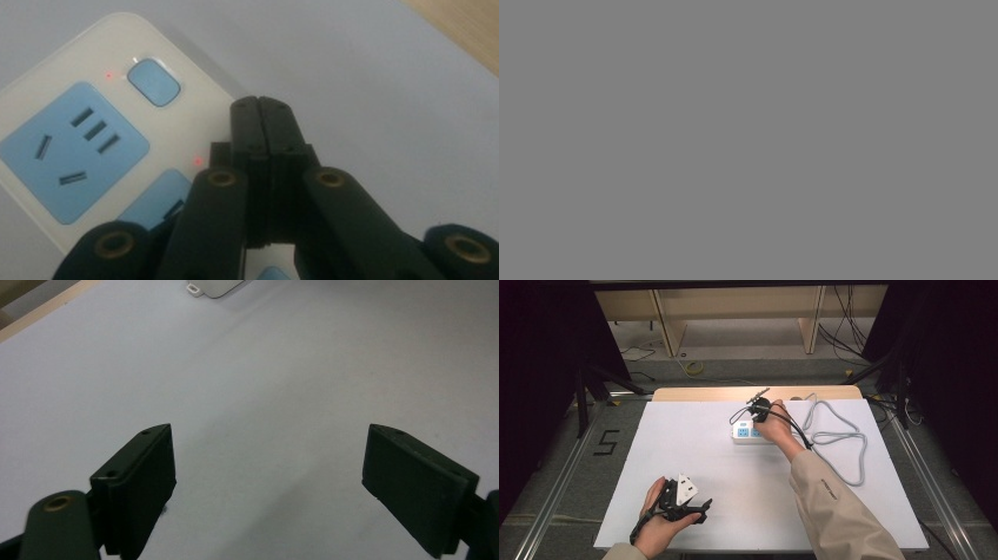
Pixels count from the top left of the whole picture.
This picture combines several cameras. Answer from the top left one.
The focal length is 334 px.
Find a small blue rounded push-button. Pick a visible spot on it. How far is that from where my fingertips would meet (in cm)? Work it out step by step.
Where the fingertips would meet: at (253, 123), depth: about 11.2 cm
Small blue rounded push-button: at (156, 83), depth: about 11.5 cm
Ahead = object depth - fingertip depth = 11.5 - 11.2 = 0.3 cm
Right of the fingertips: about -3.3 cm
Down from the fingertips: about -1.4 cm
Distance = sqrt(ahead^2 + right^2 + down^2) = sqrt(0.3^2 + (-3.3)^2 + (-1.4)^2) = 3.6 cm
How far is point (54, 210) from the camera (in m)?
0.097
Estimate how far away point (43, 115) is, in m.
0.106
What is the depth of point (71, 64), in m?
0.114
